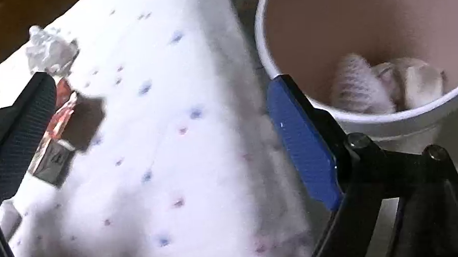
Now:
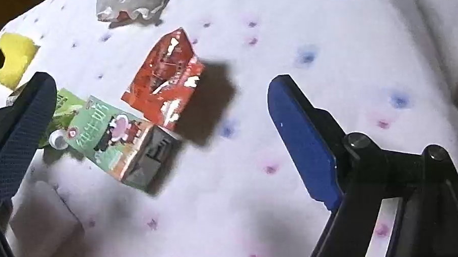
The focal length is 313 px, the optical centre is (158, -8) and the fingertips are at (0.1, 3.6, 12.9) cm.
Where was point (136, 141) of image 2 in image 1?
[42, 150]
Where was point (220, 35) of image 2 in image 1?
[102, 79]
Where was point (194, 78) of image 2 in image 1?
[70, 109]
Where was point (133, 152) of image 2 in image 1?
[40, 157]
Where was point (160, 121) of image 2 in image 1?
[54, 136]
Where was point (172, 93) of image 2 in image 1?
[59, 118]
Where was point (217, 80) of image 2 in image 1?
[96, 109]
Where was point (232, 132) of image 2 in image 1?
[100, 141]
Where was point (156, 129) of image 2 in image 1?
[53, 141]
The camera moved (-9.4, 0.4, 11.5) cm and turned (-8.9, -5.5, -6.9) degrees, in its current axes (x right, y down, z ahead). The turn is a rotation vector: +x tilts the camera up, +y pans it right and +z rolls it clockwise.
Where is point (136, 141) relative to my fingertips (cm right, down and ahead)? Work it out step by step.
Match in image 1: (42, 150)
Lens distortion: too large to triangulate
Estimated depth ≈ 19.5 cm
Right of the camera ≈ -1.5 cm
Down from the camera ≈ 10.2 cm
Offset = (right, down, depth) - fingertips = (-1.5, 10.2, 19.5) - (0.1, 3.6, 12.9) = (-1.6, 6.6, 6.6) cm
Is that point where the fingertips would close? no
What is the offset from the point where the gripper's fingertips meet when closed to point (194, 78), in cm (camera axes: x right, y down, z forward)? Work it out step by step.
Match in image 1: (70, 109)
Lens distortion: too large to triangulate
Estimated depth ≈ 20.2 cm
Right of the camera ≈ 2.4 cm
Down from the camera ≈ 5.7 cm
Offset = (right, down, depth) - fingertips = (2.4, 5.7, 20.2) - (0.1, 3.6, 12.9) = (2.3, 2.1, 7.3) cm
Is that point where the fingertips would close? no
